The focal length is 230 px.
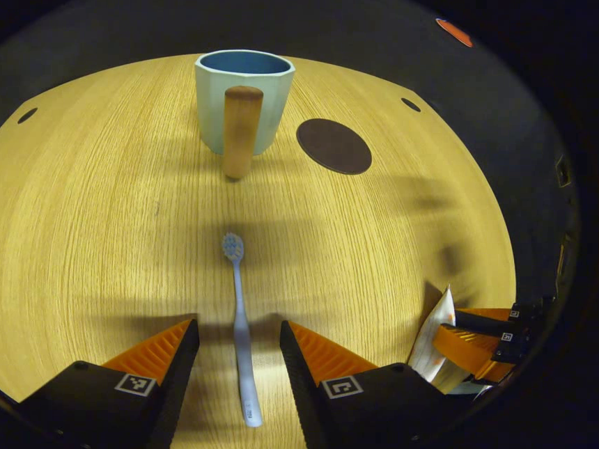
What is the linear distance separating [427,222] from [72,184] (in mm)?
447

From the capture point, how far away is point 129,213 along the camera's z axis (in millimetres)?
161

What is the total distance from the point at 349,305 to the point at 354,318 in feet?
0.05

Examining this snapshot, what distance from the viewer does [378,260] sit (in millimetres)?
222

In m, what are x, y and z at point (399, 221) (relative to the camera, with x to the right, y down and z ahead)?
(0.123, -0.005, 0.253)

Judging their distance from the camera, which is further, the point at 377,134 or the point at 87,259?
the point at 377,134

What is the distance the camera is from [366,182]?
0.26m

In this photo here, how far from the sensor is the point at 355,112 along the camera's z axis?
1.094 feet

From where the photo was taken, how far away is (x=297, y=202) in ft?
0.71

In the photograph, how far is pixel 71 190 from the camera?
14.5cm

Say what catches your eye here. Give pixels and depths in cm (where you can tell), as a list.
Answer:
- cup [244,94]
- toothbrush [240,324]
- counter [60,205]: 13.4 cm
- coaster [333,146]

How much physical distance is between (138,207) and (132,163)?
0.215 ft

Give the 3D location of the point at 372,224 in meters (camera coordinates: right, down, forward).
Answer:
(0.082, 0.000, 0.237)

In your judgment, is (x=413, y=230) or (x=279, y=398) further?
(x=413, y=230)

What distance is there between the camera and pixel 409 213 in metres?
0.27

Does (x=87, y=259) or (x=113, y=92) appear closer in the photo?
(x=87, y=259)

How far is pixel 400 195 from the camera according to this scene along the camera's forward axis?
27.2 centimetres

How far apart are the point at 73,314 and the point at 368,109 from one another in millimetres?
538
